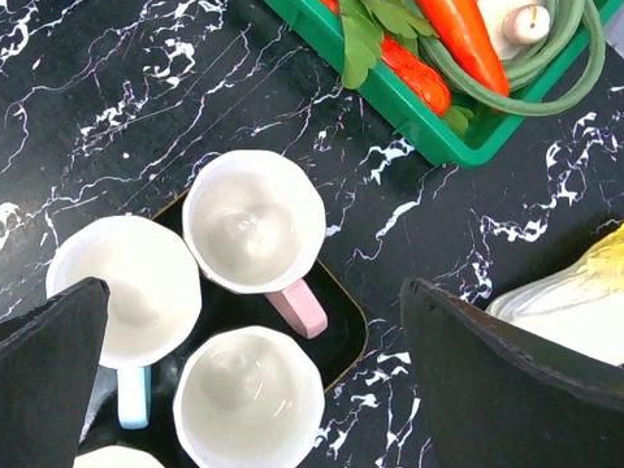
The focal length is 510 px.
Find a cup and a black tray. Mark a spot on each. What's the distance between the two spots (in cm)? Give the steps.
Cup: pixel (254, 212), depth: about 32.9 cm
Black tray: pixel (336, 351), depth: about 39.9 cm
Gap in the image plane: about 12.4 cm
Depth gap = 39.9 - 32.9 = 7.0 cm
Distance = sqrt(gap in the image plane^2 + depth gap^2) = sqrt(12.4^2 + 7.0^2) = 14.2 cm
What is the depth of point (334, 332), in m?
0.401
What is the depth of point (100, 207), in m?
0.393
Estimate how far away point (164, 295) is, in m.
0.282
